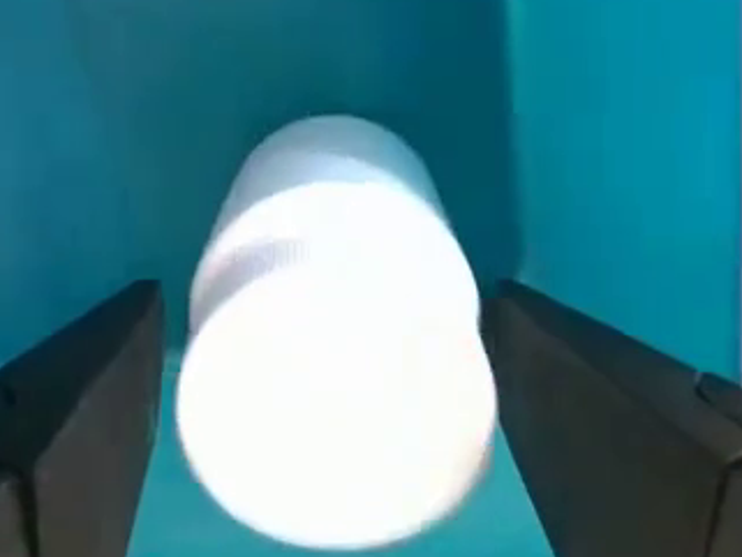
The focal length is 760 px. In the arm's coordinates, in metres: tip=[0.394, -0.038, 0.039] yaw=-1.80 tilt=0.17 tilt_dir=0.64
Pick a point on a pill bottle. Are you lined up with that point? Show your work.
Pill bottle: pixel (336, 331)
Spot straight below the gripper: (340, 318)
Gap right in the image: about 0.000 m
Gap up in the image: about 0.011 m
Image right, in the arm's axes = (cos(yaw), sin(yaw)) = (cos(-1.80), sin(-1.80)) = (-0.227, -0.974)
Image up, in the arm's axes = (-sin(yaw), cos(yaw)) = (0.974, -0.227)
Move = gap right * image right + gap up * image up = 0.000 * (-0.227, -0.974) + 0.011 * (0.974, -0.227) = (0.011, -0.002) m
Goal = tip + move = (0.394, -0.038) + (0.011, -0.002) = (0.405, -0.040) m
Length of the move = sqrt(0.011^2 + (-0.002)^2) = 0.011 m
Lined up (within 0.02 m)? 0.011 < 0.02, so yes
